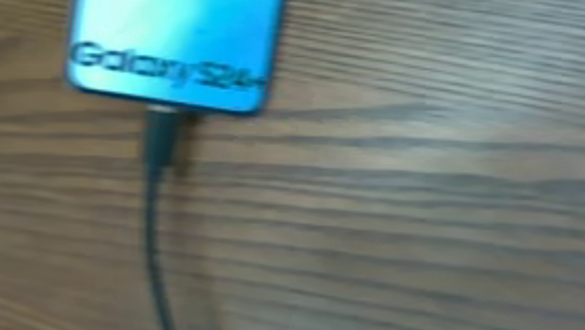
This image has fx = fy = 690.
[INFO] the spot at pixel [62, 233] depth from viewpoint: 30 cm
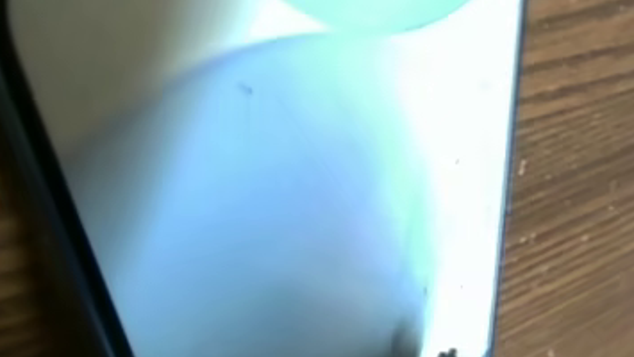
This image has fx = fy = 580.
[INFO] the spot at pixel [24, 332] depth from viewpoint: 8 cm
